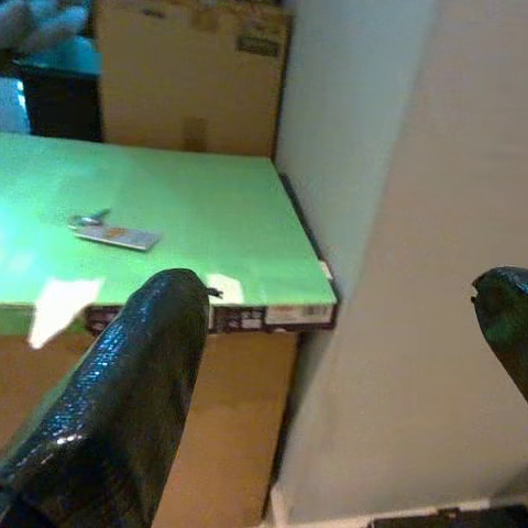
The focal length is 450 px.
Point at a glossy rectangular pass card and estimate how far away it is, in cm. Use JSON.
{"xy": [124, 237], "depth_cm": 50.8}
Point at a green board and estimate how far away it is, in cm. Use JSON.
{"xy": [212, 224], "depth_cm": 57.9}
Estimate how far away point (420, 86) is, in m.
0.35
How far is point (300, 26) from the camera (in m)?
0.72
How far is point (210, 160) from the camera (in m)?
0.78
